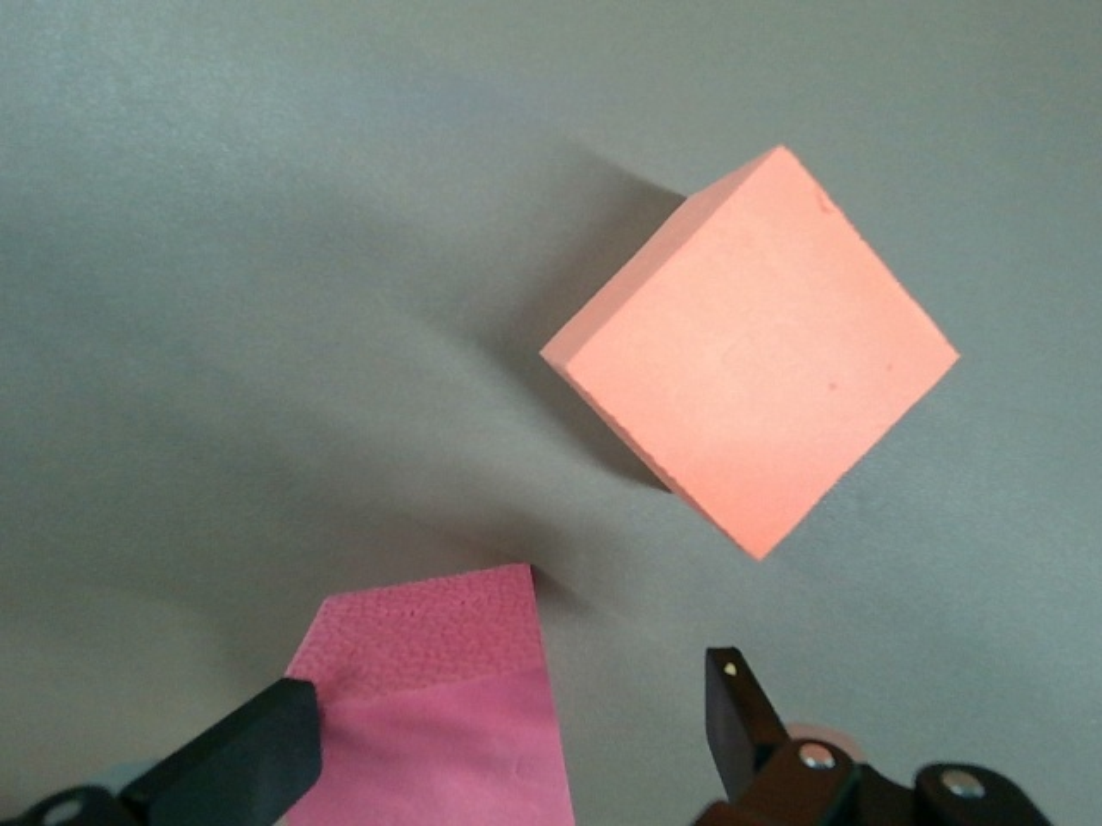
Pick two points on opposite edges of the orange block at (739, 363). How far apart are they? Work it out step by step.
Physical size ≈ 6.3 cm
Endpoints: (644, 459), (862, 241)
Size in pixels = √((862 - 644)² + (459 - 241)²) = 308 px
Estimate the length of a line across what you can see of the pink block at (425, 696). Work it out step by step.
Physical size ≈ 4.9 cm
Endpoints: (319, 697), (550, 695)
Size in pixels = √((550 - 319)² + (697 - 695)²) = 231 px
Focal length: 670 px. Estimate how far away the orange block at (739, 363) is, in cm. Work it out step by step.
Depth = focal length · physical size / size in pixels = 670 · 6.3 / 308 = 13.7 cm
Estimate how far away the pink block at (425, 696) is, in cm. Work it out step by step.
Depth = focal length · physical size / size in pixels = 670 · 4.9 / 231 = 14.2 cm
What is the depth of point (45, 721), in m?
0.189
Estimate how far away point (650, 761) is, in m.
0.212
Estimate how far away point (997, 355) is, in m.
0.208
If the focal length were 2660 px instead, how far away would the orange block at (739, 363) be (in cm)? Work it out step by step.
Depth = focal length · physical size / size in pixels = 2660 · 6.3 / 308 = 54.4 cm
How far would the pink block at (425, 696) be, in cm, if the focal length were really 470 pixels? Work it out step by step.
Depth = focal length · physical size / size in pixels = 470 · 4.9 / 231 = 10.0 cm
